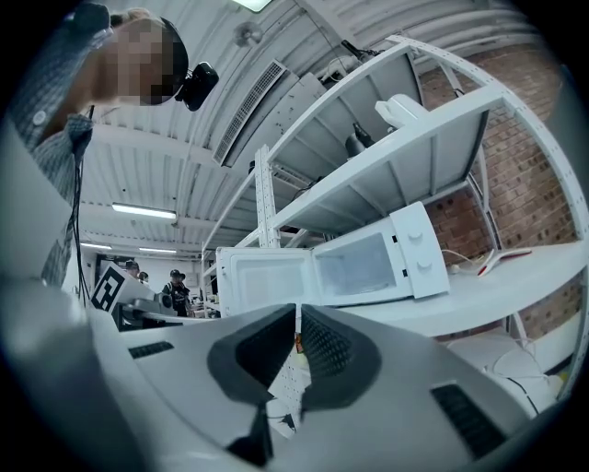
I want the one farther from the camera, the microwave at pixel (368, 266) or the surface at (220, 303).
the microwave at pixel (368, 266)
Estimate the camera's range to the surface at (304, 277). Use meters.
0.523 m
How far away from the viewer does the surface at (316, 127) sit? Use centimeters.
60.0 cm
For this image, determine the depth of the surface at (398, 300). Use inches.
14.4 in
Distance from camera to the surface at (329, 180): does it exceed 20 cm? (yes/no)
yes
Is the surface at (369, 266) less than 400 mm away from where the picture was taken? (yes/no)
no
